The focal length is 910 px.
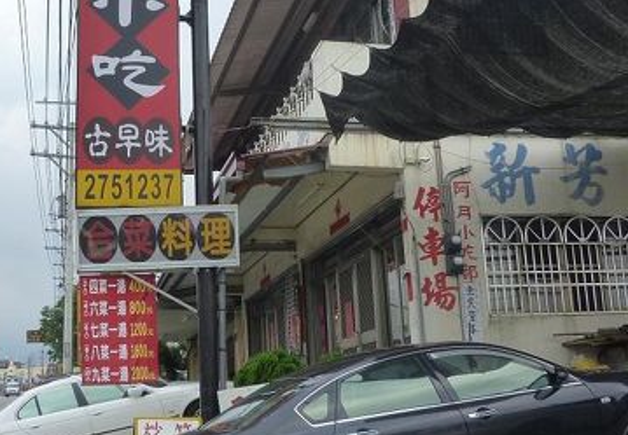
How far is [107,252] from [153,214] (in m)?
0.57

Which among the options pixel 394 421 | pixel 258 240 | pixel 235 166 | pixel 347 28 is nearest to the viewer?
pixel 394 421

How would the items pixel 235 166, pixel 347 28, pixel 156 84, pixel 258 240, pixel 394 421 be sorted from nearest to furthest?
1. pixel 394 421
2. pixel 156 84
3. pixel 235 166
4. pixel 347 28
5. pixel 258 240

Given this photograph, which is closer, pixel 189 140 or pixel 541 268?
pixel 541 268

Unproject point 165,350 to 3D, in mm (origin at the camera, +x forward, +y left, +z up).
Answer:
(46561, 7694, -6894)

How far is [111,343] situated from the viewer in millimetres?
11820

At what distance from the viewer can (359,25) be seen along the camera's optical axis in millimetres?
14273

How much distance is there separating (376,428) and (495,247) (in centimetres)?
620

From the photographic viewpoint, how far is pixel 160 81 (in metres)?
9.17

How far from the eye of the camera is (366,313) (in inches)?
589

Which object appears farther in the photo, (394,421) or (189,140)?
(189,140)

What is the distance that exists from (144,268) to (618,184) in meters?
7.30

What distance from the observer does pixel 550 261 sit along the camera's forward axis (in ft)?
40.7

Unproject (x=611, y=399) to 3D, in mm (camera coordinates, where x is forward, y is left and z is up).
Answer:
(7257, -2270, -1399)

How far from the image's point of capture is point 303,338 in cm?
1809

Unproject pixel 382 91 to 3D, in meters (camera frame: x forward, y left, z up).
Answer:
(9.55, -0.70, 1.30)

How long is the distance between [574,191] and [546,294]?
1.46 metres

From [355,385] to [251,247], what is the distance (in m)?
11.5

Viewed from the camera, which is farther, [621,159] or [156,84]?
[621,159]

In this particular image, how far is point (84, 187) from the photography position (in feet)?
28.6

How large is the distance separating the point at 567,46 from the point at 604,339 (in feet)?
13.9

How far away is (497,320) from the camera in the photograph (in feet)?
38.8

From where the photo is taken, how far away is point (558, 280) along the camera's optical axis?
487 inches
